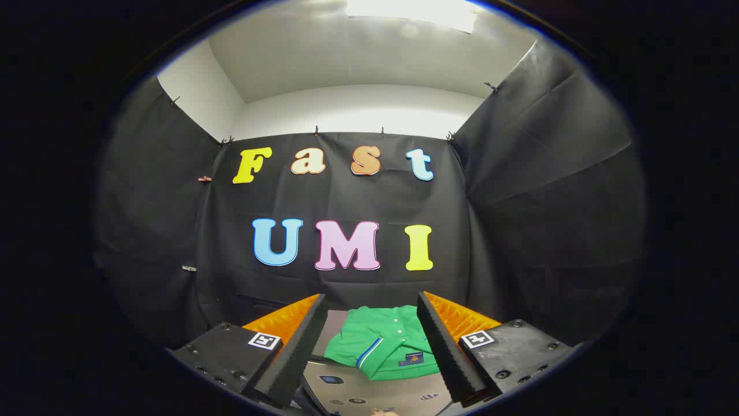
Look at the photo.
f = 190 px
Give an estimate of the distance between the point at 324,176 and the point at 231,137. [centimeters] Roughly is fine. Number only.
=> 121
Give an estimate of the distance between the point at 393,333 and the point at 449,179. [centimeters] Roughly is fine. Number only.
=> 117
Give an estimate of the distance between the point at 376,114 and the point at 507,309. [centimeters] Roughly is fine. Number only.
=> 204
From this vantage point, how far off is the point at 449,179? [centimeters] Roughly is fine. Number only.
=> 122
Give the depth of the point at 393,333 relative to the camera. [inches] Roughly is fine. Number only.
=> 12
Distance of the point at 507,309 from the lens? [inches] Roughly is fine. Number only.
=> 26
